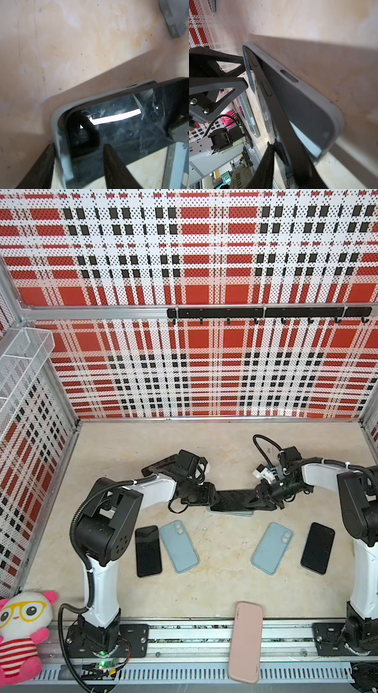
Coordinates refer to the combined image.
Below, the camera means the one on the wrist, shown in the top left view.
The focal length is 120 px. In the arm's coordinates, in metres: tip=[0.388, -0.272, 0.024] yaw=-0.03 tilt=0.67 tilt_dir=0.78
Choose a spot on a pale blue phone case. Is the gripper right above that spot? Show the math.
Pale blue phone case: at (58, 136)
Where the gripper would land: (78, 152)
Error right in the image ≈ -0.016 m
Error up in the image ≈ 0.015 m
Image right, in the arm's axes = (cos(yaw), sin(yaw)) = (cos(-0.03), sin(-0.03)) = (1.000, -0.030)
Image up, in the arm's axes = (-sin(yaw), cos(yaw)) = (0.030, 1.000)
Move = error right * image right + error up * image up = -0.016 * (1.000, -0.030) + 0.015 * (0.030, 1.000) = (-0.016, 0.015) m
Goal = tip + move = (0.388, -0.272) + (-0.016, 0.015) = (0.372, -0.257) m
Length of the move = sqrt((-0.016)^2 + 0.015^2) = 0.022 m
Lined up (within 0.02 m)? 0.022 >= 0.02, so no
